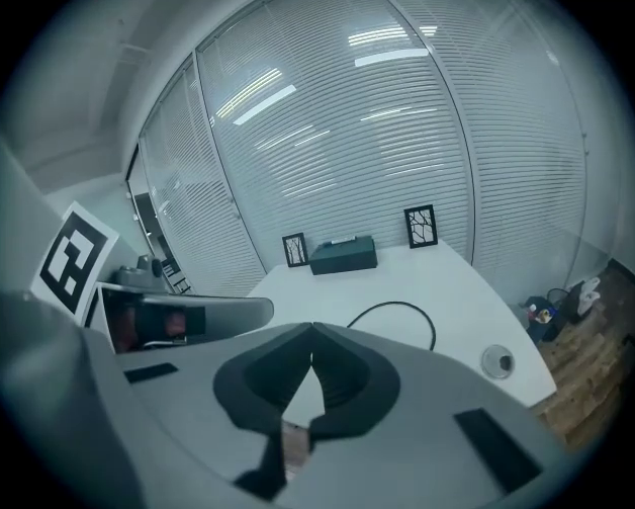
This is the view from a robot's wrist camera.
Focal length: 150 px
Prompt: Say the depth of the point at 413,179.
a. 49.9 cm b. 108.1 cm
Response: a

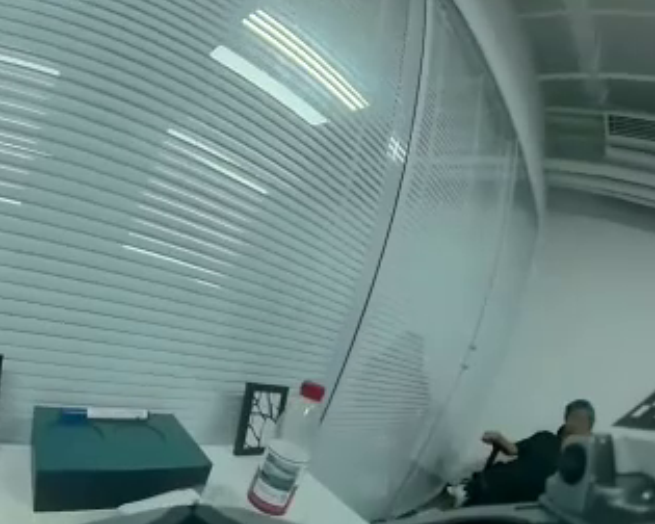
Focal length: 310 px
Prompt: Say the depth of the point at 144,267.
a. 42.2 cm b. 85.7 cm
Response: a

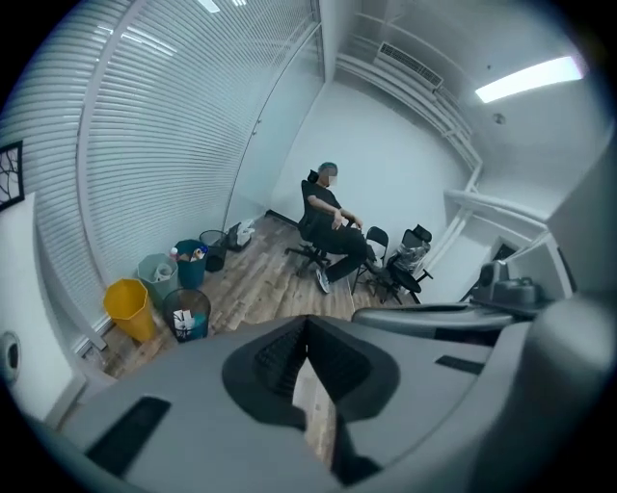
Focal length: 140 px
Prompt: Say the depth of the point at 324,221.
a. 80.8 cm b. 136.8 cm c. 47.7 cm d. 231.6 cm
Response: b

